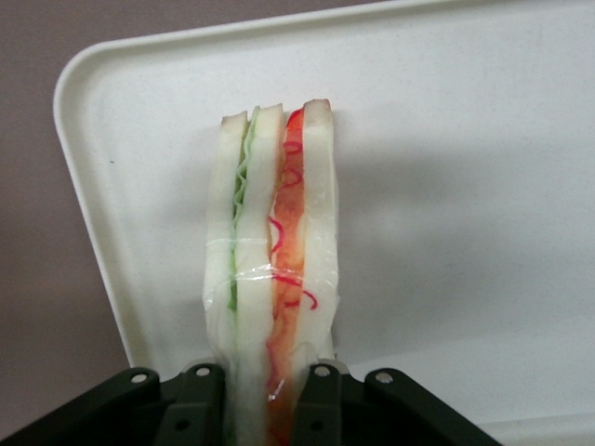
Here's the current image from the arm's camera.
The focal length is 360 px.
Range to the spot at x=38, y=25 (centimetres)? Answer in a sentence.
It's about 16.9 centimetres away.

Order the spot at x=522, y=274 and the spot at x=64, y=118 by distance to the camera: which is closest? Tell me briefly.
Looks like the spot at x=64, y=118.

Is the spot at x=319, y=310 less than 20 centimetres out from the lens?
yes

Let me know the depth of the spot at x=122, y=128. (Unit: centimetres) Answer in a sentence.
The spot at x=122, y=128 sits about 18.0 centimetres away.

